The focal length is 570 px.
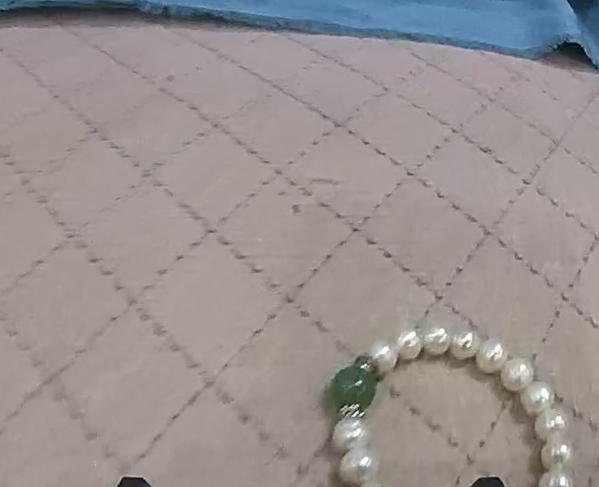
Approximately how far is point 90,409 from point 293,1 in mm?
217

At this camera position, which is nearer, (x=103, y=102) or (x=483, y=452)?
(x=483, y=452)

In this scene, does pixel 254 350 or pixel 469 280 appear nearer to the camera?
pixel 254 350

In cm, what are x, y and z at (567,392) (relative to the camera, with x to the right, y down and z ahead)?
(7.9, 4.2, 15.1)

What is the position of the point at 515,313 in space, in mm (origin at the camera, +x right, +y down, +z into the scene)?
(67, 20, 167)

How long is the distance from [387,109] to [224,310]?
112mm

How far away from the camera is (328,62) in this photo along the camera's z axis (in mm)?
243

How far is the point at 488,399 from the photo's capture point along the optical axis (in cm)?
14.9

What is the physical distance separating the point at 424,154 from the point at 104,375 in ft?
0.445

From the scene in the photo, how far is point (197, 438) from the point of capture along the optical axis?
0.448 feet

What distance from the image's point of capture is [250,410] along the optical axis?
0.467ft

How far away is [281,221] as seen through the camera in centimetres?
18.3

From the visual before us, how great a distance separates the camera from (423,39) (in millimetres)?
265

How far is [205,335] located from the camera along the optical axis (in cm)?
15.5

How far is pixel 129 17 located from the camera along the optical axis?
26.6 cm

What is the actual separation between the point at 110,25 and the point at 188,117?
0.302 feet

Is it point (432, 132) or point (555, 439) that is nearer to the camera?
point (555, 439)

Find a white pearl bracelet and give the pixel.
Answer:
(514, 376)
